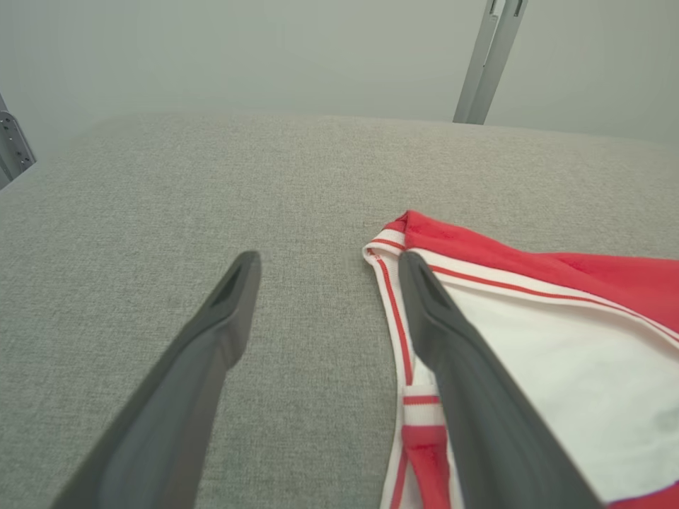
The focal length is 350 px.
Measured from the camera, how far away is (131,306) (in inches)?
7.57

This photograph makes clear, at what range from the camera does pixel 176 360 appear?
6.7 centimetres

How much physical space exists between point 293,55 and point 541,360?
683 millimetres

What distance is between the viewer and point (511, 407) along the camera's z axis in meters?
0.063

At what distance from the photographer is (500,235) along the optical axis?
0.260 meters

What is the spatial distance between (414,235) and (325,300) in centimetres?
6.9

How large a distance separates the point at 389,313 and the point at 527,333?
0.073 meters

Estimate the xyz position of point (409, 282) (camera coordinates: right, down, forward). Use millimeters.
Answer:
(19, 7, 95)

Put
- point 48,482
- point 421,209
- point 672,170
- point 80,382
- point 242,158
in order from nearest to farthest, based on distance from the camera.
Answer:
point 48,482 < point 80,382 < point 421,209 < point 242,158 < point 672,170

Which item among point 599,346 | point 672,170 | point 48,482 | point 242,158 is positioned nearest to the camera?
point 48,482

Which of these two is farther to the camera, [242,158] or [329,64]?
[329,64]

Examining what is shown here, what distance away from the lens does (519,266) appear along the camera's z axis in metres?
0.210

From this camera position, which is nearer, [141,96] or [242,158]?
[242,158]

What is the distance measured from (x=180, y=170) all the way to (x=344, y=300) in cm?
20.2

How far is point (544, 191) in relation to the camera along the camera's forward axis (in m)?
0.313

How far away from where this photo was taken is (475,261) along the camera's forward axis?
0.210 metres

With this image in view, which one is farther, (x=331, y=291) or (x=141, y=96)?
(x=141, y=96)

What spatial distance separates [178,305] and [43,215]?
0.512 feet

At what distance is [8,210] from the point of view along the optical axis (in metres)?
0.257

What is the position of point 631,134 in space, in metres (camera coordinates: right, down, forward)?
(0.681, -0.279, 0.803)

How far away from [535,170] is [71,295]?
396mm

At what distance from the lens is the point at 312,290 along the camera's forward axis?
0.210m

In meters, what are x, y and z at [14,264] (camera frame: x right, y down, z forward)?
(-0.213, 0.007, 0.209)
